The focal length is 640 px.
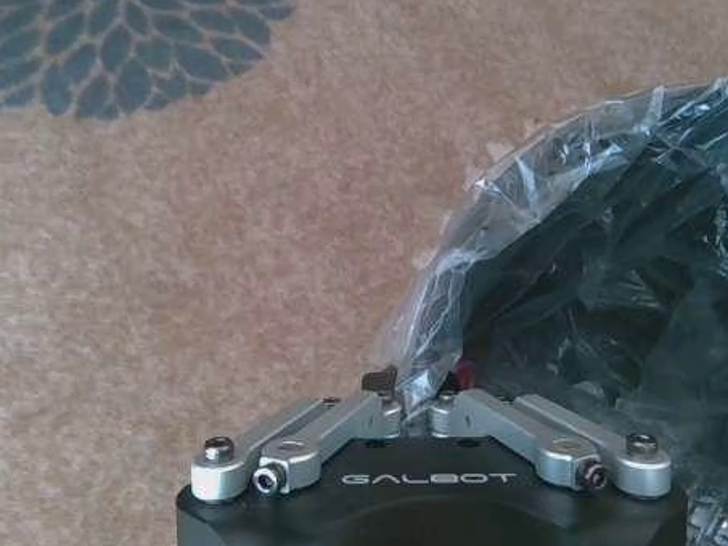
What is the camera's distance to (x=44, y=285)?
0.477 meters

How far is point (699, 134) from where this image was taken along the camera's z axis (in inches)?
7.61

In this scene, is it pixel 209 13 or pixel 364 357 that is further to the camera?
pixel 209 13

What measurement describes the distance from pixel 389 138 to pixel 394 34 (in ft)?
0.424

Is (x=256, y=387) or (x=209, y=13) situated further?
(x=209, y=13)

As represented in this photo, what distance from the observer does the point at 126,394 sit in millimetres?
448

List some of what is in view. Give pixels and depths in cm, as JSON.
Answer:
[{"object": "liner", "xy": [552, 212], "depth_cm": 19.2}]

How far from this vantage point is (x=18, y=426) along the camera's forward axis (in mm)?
434

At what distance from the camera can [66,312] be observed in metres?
0.470

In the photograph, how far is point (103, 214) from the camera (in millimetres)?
507

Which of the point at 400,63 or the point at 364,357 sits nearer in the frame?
the point at 364,357

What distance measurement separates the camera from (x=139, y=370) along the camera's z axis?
45.7cm

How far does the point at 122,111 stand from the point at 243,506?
49.8cm

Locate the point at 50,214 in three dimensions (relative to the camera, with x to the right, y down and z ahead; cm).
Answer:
(-24.8, -4.7, 50.3)

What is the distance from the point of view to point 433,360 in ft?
0.544

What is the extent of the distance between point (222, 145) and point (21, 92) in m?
0.186

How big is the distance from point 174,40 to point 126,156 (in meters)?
0.136

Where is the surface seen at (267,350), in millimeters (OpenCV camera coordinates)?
(-70, 57, 470)
